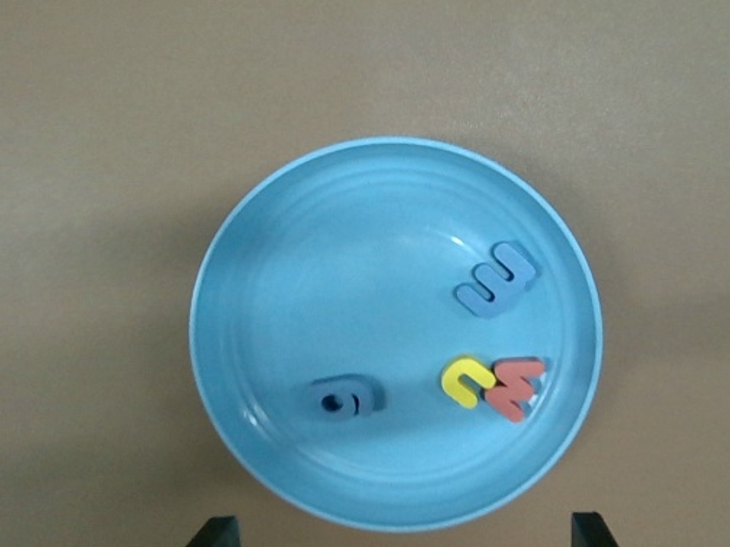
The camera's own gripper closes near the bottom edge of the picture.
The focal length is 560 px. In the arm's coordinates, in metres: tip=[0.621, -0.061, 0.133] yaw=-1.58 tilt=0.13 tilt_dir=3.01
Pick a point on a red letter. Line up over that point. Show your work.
Red letter: at (514, 388)
Spot straight below the gripper: (424, 370)
Gap right in the image: about 0.046 m
Gap up in the image: about -0.008 m
Image right, in the arm's axes = (cos(yaw), sin(yaw)) = (cos(-1.58), sin(-1.58)) = (-0.009, -1.000)
Image up, in the arm's axes = (-sin(yaw), cos(yaw)) = (1.000, -0.009)
Move = gap right * image right + gap up * image up = 0.046 * (-0.009, -1.000) + (-0.008) * (1.000, -0.009) = (-0.008, -0.046) m
Target = tip + move = (0.621, -0.061) + (-0.008, -0.046) = (0.613, -0.107) m
Length of the move = sqrt((-0.008)^2 + (-0.046)^2) = 0.047 m
Lined up before moving (within 0.02 m)? 0.047 >= 0.02, so no
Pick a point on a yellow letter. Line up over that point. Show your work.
Yellow letter: at (454, 377)
Spot straight below the gripper: (424, 370)
Gap right in the image: about 0.015 m
Gap up in the image: about -0.002 m
Image right, in the arm's axes = (cos(yaw), sin(yaw)) = (cos(-1.58), sin(-1.58)) = (-0.009, -1.000)
Image up, in the arm's axes = (-sin(yaw), cos(yaw)) = (1.000, -0.009)
Move = gap right * image right + gap up * image up = 0.015 * (-0.009, -1.000) + (-0.002) * (1.000, -0.009) = (-0.002, -0.015) m
Target = tip + move = (0.621, -0.061) + (-0.002, -0.015) = (0.619, -0.076) m
Length of the move = sqrt((-0.002)^2 + (-0.015)^2) = 0.015 m
Lined up before moving (within 0.02 m)? 0.015 < 0.02, so yes
